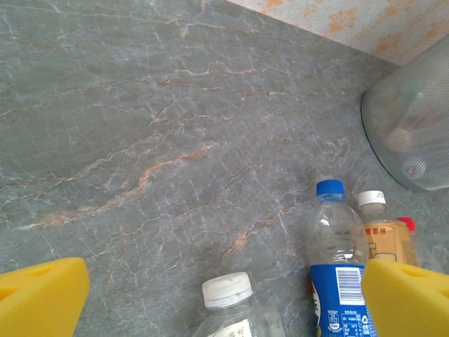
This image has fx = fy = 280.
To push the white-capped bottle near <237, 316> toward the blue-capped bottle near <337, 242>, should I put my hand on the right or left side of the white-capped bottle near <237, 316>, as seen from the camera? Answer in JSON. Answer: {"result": "left"}
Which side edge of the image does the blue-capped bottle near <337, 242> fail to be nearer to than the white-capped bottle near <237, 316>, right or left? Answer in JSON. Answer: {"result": "left"}
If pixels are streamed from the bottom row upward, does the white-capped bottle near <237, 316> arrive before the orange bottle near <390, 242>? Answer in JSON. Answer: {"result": "yes"}
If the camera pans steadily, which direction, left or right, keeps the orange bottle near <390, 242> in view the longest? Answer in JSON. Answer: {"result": "right"}
